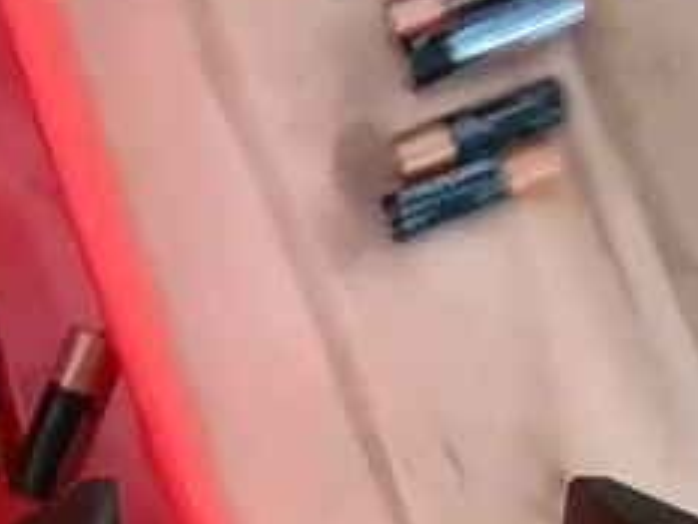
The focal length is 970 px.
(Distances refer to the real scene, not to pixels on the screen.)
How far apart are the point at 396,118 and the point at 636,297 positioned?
8.3cm

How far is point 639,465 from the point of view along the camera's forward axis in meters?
0.26

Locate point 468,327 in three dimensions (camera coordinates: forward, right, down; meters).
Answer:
(0.273, 0.033, 0.019)

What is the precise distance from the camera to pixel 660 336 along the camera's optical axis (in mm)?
271

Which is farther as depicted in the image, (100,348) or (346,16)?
(346,16)

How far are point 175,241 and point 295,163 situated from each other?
0.04 m

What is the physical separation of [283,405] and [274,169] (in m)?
0.07

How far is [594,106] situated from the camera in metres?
0.28

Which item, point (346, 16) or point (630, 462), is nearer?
point (630, 462)

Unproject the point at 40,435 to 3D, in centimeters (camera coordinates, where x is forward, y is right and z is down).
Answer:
(25.4, -8.4, 4.7)

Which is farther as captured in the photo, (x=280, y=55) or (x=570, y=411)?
(x=280, y=55)

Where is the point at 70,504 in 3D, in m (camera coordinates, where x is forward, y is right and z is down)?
(0.090, -0.027, 0.023)

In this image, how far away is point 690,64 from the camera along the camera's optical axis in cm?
28.5

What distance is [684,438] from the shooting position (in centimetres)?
26.5

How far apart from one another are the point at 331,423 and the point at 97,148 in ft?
0.34

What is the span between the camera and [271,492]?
265 mm

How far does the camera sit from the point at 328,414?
26.9cm

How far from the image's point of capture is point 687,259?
0.901ft

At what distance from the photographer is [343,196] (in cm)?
28.1

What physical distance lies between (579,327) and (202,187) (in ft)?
0.37

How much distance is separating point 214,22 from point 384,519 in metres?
0.15
